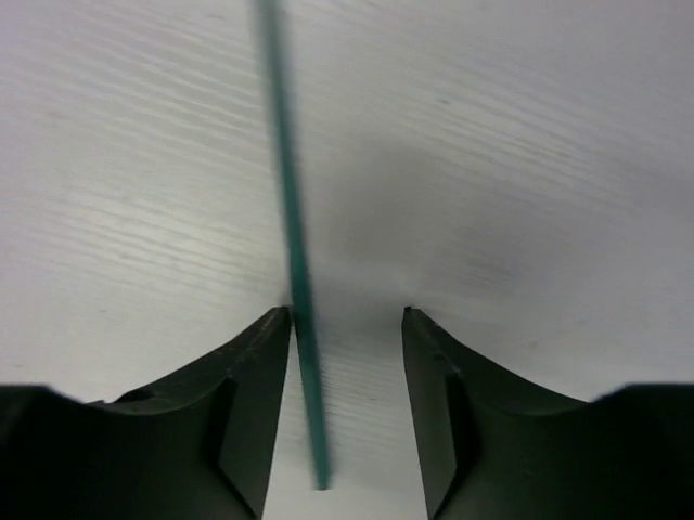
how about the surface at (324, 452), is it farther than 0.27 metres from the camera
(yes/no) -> No
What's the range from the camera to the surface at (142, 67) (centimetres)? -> ~12.1 centimetres
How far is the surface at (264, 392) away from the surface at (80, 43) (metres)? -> ~0.110 metres
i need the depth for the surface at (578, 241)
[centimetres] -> ~13.6 centimetres
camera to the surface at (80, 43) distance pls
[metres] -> ~0.119 metres
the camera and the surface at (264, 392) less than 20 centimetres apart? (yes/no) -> Yes
